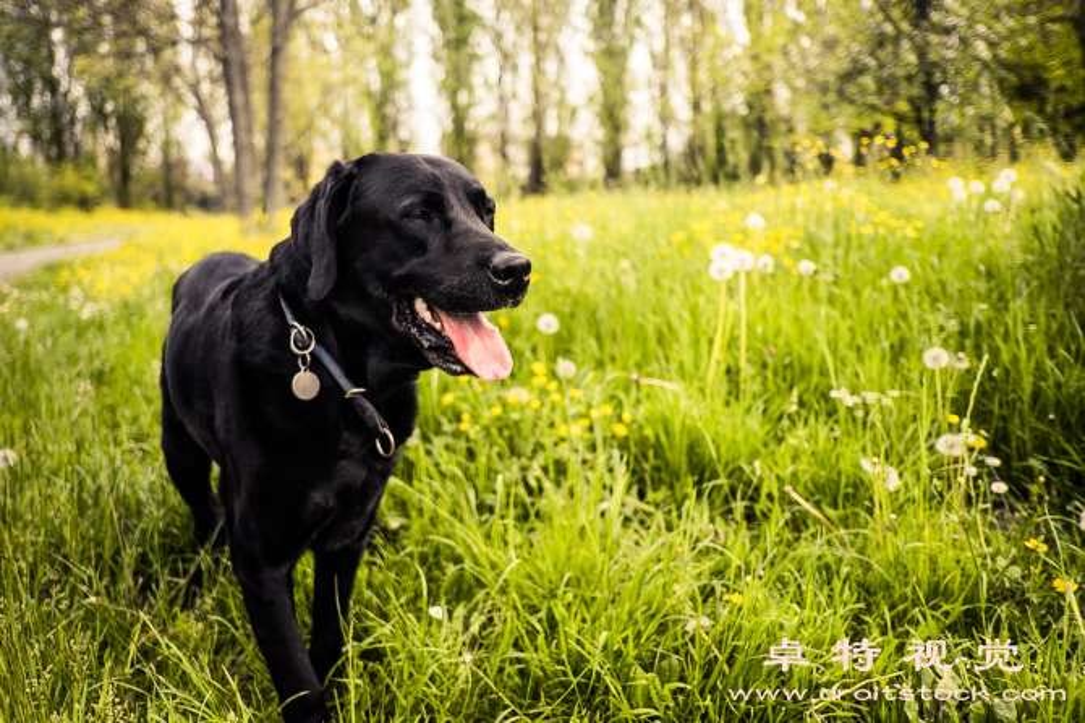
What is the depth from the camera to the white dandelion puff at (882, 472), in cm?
183.0
